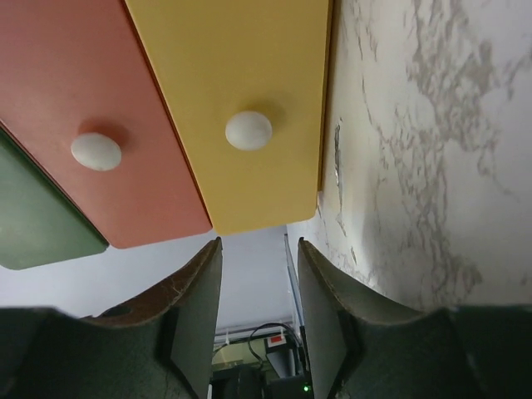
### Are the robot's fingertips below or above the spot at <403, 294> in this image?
above

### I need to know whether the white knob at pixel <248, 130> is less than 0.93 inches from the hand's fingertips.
no

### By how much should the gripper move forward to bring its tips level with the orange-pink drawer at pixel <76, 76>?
3.7 centimetres

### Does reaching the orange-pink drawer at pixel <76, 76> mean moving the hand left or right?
left

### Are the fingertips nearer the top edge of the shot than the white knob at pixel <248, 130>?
no

